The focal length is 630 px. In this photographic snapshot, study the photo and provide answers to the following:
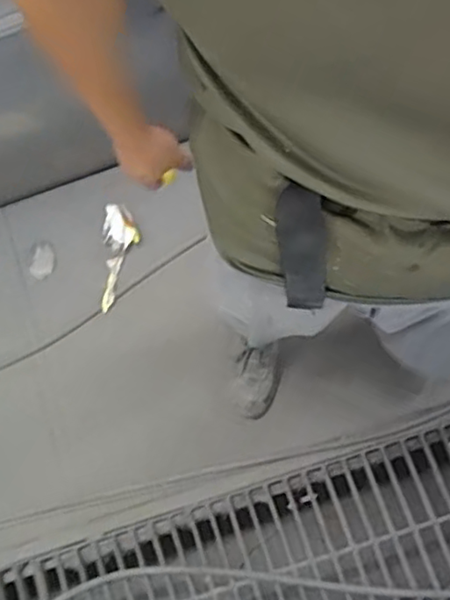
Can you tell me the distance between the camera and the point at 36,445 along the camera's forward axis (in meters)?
1.364

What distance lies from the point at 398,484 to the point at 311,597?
30.5 centimetres

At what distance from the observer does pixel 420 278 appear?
45.0cm

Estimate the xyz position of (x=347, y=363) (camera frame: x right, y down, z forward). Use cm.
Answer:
(26.5, 13.9, 139.8)

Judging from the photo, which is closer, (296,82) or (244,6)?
(244,6)

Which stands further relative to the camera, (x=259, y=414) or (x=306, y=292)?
(x=259, y=414)

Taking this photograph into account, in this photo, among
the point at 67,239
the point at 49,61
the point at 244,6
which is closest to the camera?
the point at 244,6

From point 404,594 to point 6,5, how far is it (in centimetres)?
132.5

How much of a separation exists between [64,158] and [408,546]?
1.129 metres

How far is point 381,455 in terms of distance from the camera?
1361 millimetres

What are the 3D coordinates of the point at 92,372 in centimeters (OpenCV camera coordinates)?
(-30.3, 16.5, 141.0)

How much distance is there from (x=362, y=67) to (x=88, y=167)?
4.121 ft

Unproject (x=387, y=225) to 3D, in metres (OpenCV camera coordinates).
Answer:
(0.105, -0.048, 0.419)

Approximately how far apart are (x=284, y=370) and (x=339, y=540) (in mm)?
368

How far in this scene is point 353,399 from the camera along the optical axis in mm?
1386

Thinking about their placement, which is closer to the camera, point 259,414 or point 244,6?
point 244,6

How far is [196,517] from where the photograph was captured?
4.399ft

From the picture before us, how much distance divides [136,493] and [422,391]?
65.0 cm

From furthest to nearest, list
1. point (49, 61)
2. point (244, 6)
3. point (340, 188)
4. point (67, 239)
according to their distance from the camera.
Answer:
point (67, 239) > point (49, 61) > point (340, 188) > point (244, 6)

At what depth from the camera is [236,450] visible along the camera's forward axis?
4.523 ft

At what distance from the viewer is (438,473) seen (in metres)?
1.341

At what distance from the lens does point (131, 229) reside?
1446mm

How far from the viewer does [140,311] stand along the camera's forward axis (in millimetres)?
1433
